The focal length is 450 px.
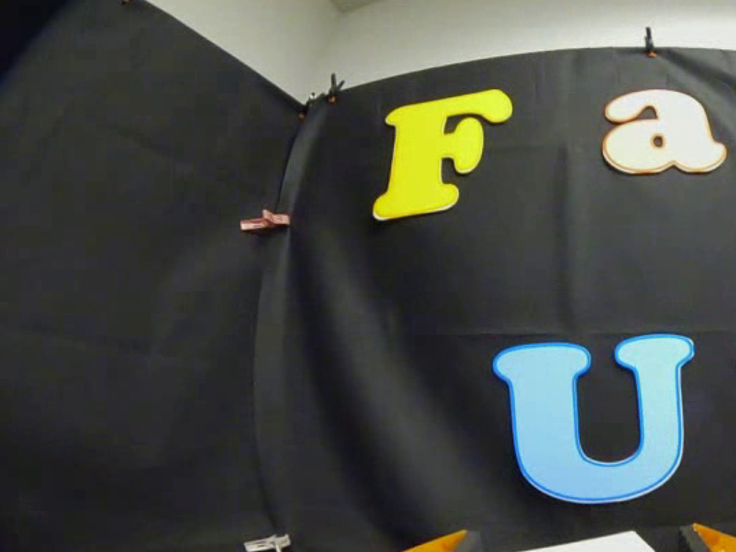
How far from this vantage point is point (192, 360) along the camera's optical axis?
0.80m

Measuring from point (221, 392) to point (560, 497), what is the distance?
2.181ft

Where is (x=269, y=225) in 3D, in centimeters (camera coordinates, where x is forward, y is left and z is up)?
(100.1, 23.4, 13.0)

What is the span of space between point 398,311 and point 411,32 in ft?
3.27

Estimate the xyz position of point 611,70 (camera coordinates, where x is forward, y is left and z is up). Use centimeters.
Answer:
(79.3, -47.8, 55.6)

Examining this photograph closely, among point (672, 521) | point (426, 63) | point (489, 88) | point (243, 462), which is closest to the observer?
point (672, 521)

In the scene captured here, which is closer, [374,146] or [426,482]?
[426,482]

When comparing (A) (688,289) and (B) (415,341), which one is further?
(B) (415,341)

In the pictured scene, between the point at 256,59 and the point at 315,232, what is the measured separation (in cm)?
67.7

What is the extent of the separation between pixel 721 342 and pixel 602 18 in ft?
3.27

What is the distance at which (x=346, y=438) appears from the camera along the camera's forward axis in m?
0.80

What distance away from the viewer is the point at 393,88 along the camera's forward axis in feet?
3.52

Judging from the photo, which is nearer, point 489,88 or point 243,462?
point 243,462

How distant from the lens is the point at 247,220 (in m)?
0.97

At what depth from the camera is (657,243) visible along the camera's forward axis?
0.62m

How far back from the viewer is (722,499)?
1.383ft

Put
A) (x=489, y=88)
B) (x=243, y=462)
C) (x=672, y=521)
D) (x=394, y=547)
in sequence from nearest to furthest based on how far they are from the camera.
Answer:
(x=672, y=521) → (x=394, y=547) → (x=243, y=462) → (x=489, y=88)

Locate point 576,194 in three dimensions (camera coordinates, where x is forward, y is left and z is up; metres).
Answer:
(0.725, -0.364, 0.179)

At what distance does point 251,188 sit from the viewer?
995 millimetres

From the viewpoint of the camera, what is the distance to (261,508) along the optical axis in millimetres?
789

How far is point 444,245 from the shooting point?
2.687 feet

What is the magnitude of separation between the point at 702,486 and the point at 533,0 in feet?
4.76

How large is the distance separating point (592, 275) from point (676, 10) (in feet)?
3.04
